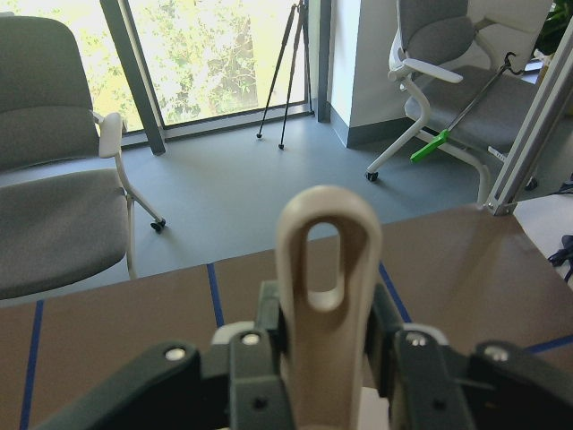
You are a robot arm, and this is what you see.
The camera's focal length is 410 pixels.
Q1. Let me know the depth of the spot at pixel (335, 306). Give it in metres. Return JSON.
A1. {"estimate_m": 0.142}

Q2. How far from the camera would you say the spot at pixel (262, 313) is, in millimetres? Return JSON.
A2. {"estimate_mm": 129}

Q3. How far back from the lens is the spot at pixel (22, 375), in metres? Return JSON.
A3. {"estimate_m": 0.505}

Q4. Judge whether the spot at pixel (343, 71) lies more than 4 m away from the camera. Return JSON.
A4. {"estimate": false}

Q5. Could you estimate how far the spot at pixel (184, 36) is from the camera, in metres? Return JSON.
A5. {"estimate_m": 1.842}

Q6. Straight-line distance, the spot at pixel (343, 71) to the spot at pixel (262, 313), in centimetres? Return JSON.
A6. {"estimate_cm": 181.5}

